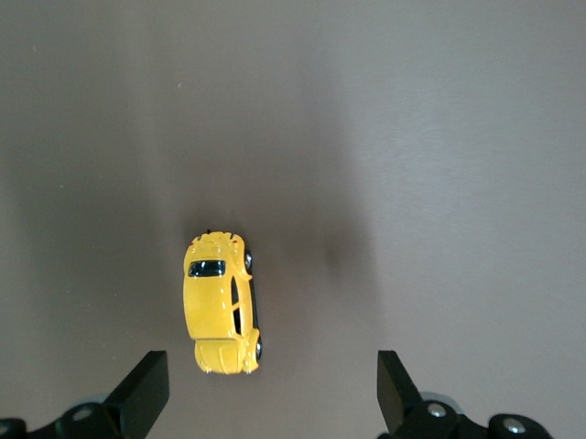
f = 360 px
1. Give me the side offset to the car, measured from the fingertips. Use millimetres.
left by 39 millimetres
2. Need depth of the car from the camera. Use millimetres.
231 millimetres
